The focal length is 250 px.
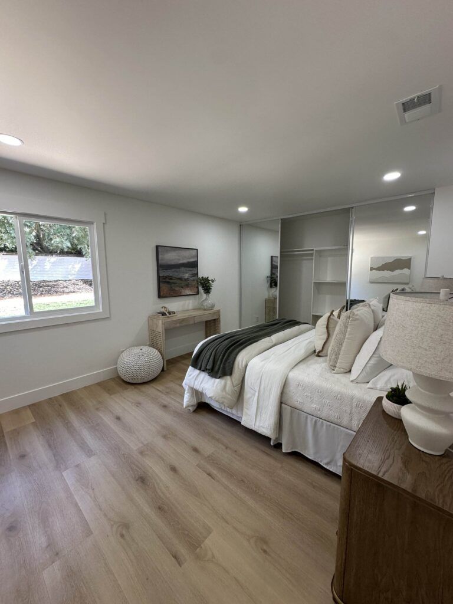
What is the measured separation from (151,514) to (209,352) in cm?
122

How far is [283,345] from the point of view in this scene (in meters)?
2.49

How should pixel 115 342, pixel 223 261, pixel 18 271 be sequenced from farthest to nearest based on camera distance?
pixel 223 261 > pixel 115 342 > pixel 18 271

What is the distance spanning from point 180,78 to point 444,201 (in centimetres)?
322

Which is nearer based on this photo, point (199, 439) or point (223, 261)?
point (199, 439)

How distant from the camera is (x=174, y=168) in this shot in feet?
7.79

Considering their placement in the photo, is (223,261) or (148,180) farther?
(223,261)

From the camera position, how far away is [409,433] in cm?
102

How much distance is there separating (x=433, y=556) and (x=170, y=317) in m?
3.23

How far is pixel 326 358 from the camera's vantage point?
218cm

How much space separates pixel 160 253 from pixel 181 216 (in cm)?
76

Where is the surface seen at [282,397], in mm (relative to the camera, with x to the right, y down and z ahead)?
(442, 755, 1948)

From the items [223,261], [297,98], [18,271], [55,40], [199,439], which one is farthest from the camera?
[223,261]

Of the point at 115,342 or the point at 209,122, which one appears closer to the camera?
the point at 209,122

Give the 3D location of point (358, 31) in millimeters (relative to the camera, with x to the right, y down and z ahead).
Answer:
(549, -1127, 1024)

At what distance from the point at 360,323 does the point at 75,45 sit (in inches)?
88.9

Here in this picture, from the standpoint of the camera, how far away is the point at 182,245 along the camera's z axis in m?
4.05

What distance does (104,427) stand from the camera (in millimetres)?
2295

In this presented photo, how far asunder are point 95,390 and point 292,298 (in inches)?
145

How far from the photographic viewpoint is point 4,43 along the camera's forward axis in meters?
1.08

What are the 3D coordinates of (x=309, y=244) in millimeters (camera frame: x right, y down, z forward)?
(1567, -1080, 4617)

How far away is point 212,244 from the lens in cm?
455

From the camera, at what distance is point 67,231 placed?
294 cm
